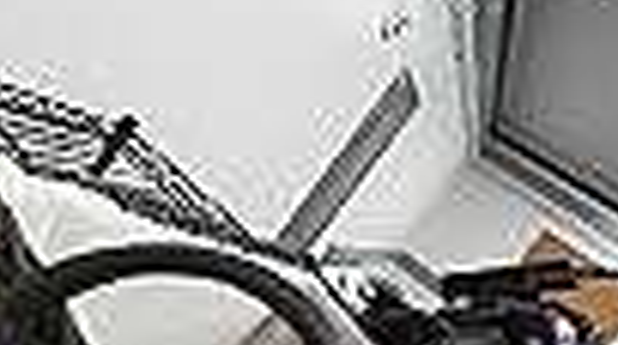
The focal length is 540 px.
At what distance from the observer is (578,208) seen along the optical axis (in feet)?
13.530

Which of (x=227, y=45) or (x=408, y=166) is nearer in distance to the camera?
(x=227, y=45)

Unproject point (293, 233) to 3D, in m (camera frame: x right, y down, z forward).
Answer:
(-0.059, 0.217, 1.964)

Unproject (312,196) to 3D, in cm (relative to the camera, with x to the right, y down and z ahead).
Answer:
(0.5, 8.2, 186.9)

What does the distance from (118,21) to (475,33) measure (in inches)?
64.87

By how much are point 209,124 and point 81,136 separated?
347 millimetres

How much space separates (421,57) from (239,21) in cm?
106.8

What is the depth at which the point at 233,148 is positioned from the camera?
122.6 cm

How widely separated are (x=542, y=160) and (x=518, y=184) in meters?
0.255

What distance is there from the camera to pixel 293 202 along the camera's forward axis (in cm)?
174.8

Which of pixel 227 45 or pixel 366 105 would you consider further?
pixel 366 105

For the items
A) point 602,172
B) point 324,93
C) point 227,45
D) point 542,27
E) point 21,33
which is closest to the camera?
point 21,33

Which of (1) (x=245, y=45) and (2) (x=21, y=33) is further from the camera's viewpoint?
(1) (x=245, y=45)

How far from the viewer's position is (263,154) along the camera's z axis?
1.367 metres

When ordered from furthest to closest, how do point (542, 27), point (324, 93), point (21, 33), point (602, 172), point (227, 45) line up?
point (602, 172), point (542, 27), point (324, 93), point (227, 45), point (21, 33)

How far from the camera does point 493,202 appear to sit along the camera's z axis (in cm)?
422.4

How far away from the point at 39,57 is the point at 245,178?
0.753m

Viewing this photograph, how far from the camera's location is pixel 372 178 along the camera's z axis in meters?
2.362

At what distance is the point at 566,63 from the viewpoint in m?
2.779

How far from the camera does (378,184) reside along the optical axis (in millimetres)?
2522

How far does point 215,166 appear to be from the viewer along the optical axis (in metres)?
1.210

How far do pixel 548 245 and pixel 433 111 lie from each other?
208.4cm

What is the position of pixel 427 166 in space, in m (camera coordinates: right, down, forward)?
(0.654, -0.036, 3.202)
